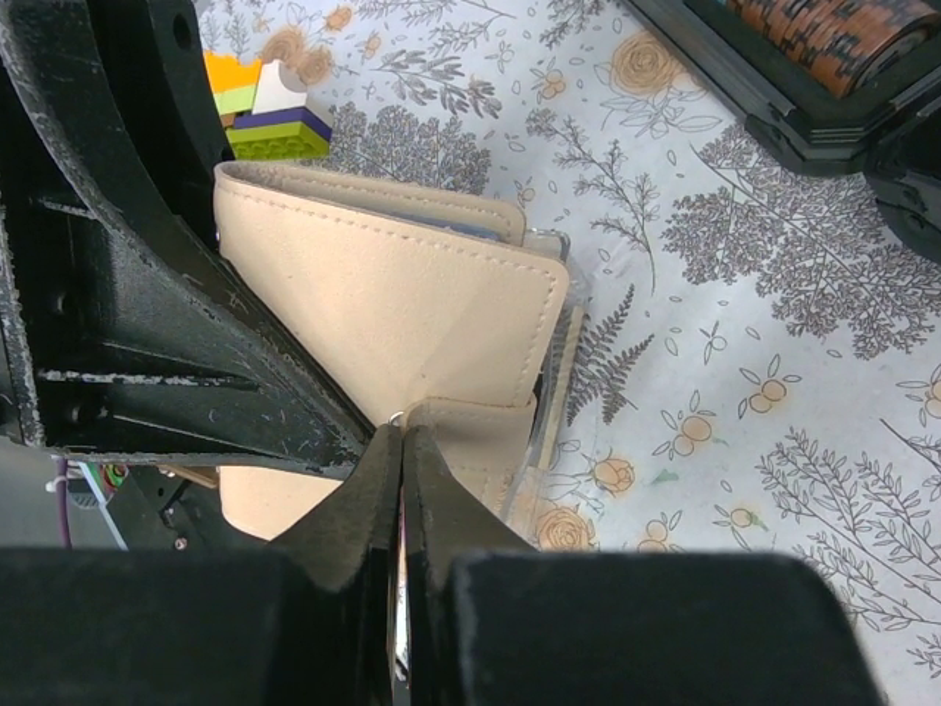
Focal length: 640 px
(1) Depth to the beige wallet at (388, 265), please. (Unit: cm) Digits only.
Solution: 13.7
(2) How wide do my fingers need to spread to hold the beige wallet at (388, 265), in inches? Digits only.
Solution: 2.0
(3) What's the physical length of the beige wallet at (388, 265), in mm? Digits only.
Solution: 84
